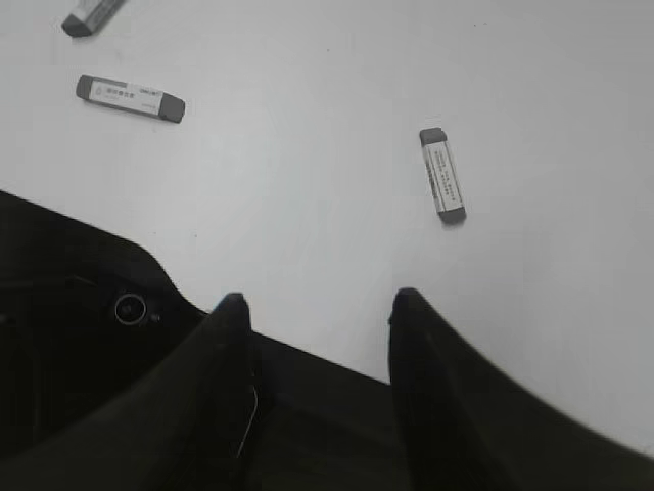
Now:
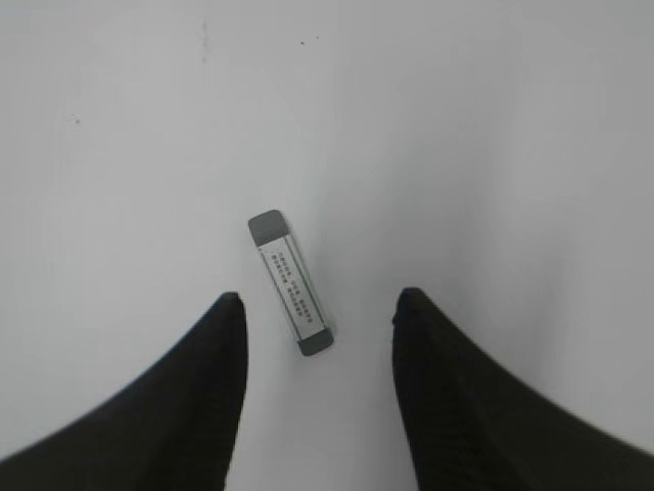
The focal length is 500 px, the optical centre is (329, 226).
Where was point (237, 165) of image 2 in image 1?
[421, 92]
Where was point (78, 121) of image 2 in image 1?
[333, 50]
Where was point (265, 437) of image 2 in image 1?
[409, 273]
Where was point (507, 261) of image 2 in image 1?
[597, 191]
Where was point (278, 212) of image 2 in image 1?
[440, 129]
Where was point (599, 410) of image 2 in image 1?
out of view
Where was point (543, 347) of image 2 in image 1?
[618, 258]
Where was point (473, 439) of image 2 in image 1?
on the gripper
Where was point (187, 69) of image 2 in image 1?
[401, 31]
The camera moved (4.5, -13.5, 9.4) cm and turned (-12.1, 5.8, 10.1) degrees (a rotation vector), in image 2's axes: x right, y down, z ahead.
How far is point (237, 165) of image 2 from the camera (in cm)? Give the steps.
Same point in image 1: (421, 92)
Lens distortion: small
With the camera's turn undone = (421, 92) rotated by (12.1, -5.8, -10.1) degrees = (339, -38)
Shift in y = -38 - 165 = -203 px
Pixels from centre = -38 - 226 = -264 px
Depth = (focal length * move down - pixels from centre * move ahead) / shift = (500 * (-13.5) - (-264) * 9.4) / (-203) = (-6750 - (-2481.6)) / (-203) = -4268.4 / (-203) = 21.0 cm
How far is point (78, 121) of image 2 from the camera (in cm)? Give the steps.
Same point in image 1: (333, 50)
Lens distortion: small
With the camera's turn undone = (333, 50) rotated by (12.1, -5.8, -10.1) degrees = (235, -75)
Shift in y = -75 - 121 = -196 px
Pixels from centre = -75 - 226 = -301 px
Depth = (focal length * move down - pixels from centre * move ahead) / shift = (500 * (-13.5) - (-301) * 9.4) / (-196) = (-6750 - (-2829.4)) / (-196) = -3920.6 / (-196) = 20.0 cm
